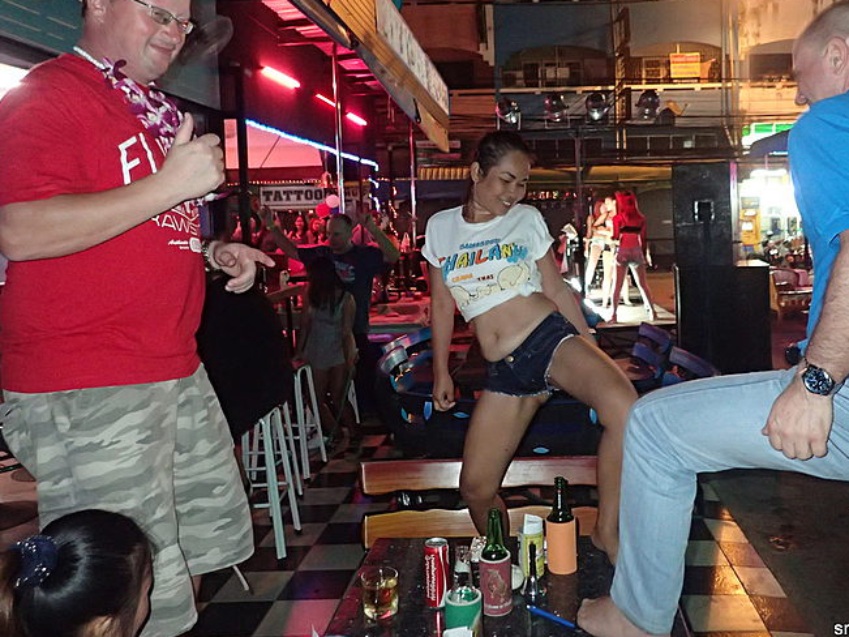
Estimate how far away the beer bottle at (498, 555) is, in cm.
176.3
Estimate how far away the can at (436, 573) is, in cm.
179.9
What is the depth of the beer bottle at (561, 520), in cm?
196.7
